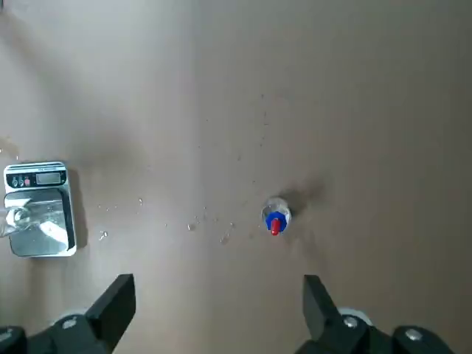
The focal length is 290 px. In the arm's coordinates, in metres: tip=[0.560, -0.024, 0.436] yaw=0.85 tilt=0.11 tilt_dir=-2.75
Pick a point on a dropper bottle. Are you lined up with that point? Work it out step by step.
Dropper bottle: pixel (276, 218)
Spot straight below the gripper: (254, 190)
Error right in the picture ≈ 0.040 m
Error up in the picture ≈ -0.034 m
Picture right, in the arm's axes = (cos(yaw), sin(yaw)) = (cos(0.85), sin(0.85)) = (0.660, 0.751)
Picture up, in the arm's axes = (-sin(yaw), cos(yaw)) = (-0.751, 0.660)
Move = error right · picture right + error up · picture up = 0.040 · (0.660, 0.751) + (-0.034) · (-0.751, 0.660) = (0.052, 0.008) m
Goal = tip + move = (0.560, -0.024) + (0.052, 0.008) = (0.612, -0.016) m
Length of the move = √(0.052² + 0.008²) = 0.053 m
Lined up (within 0.02 m)? 0.053 ≥ 0.02, so no
